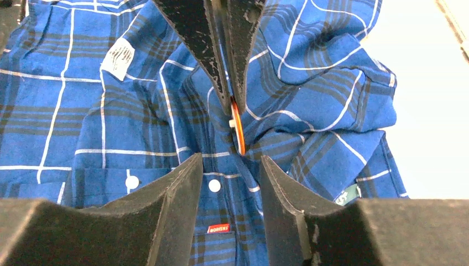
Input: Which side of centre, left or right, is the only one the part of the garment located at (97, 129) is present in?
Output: left
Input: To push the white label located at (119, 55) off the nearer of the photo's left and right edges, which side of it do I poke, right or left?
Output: right
